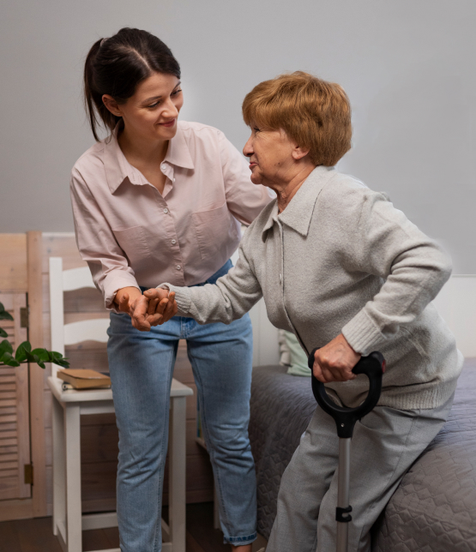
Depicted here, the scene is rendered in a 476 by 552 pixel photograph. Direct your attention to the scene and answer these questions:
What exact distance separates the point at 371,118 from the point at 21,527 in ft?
6.69

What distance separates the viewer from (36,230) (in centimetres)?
225

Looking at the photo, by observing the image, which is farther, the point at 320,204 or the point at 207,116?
the point at 207,116

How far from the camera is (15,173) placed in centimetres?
214

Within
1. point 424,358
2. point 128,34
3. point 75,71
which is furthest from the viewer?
point 75,71

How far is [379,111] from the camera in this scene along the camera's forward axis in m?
2.44

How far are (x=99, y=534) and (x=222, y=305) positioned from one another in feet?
4.05

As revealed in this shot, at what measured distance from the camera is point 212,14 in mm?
2186

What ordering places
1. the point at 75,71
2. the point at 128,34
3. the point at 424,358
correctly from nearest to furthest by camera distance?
the point at 424,358 < the point at 128,34 < the point at 75,71

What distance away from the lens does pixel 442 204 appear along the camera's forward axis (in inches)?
97.7

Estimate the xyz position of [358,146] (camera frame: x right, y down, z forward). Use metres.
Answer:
(0.49, -0.52, 2.44)

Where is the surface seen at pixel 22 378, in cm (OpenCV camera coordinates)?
(-79, 38, 223)

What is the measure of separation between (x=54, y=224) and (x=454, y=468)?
167 centimetres

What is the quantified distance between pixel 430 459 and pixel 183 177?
0.86m

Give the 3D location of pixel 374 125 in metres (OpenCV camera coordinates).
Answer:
(0.55, -0.61, 2.44)

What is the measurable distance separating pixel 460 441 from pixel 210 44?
64.5 inches

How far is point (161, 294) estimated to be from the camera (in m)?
1.24

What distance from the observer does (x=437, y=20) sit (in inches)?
95.4

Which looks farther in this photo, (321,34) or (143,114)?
(321,34)

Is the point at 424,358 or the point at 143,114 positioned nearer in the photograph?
the point at 424,358

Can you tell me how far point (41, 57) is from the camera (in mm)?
2059

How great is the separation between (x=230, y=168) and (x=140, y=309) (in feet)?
1.59

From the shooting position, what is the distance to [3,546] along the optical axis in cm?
202
